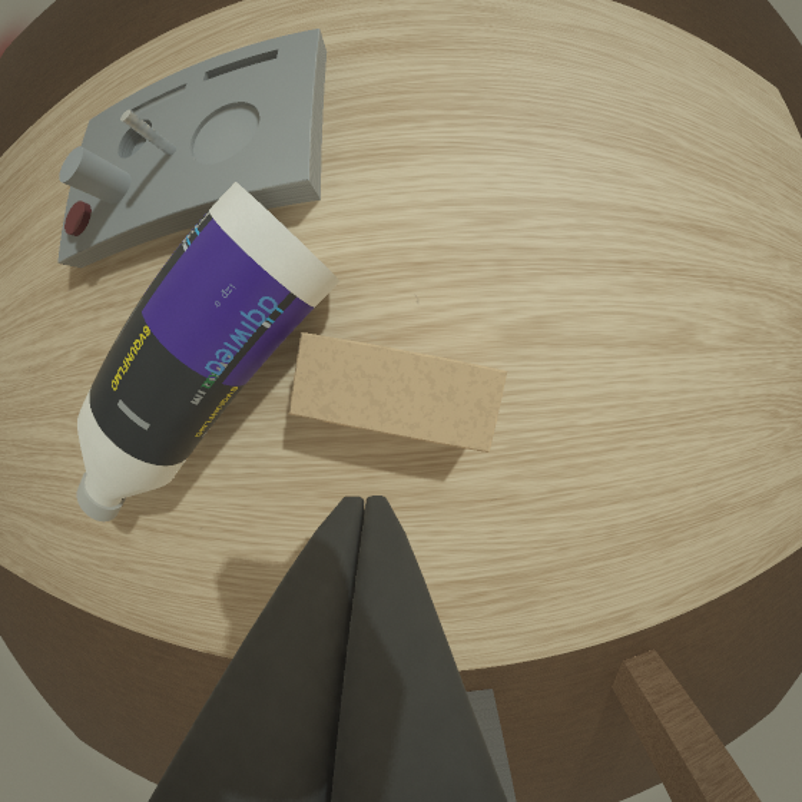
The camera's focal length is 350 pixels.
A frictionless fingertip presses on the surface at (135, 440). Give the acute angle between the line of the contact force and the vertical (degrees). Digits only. 33
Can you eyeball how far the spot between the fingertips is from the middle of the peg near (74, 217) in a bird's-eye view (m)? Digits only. 0.24
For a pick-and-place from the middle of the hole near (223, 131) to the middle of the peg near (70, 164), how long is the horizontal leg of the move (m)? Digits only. 0.08
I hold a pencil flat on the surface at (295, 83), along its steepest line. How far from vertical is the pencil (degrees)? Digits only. 90
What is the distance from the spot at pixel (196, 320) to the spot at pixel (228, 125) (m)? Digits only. 0.12
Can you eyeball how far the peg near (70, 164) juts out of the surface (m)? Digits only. 0.04
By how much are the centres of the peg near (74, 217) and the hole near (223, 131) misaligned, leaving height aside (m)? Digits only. 0.11
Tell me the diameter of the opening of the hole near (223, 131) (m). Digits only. 0.04
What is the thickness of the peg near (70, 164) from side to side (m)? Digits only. 0.02
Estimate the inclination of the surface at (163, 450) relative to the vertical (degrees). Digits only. 31
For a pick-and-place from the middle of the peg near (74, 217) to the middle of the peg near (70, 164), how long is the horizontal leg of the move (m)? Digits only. 0.04
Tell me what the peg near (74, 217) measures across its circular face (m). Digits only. 0.02
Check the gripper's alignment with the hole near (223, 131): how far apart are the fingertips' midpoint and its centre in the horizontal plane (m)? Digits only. 0.19
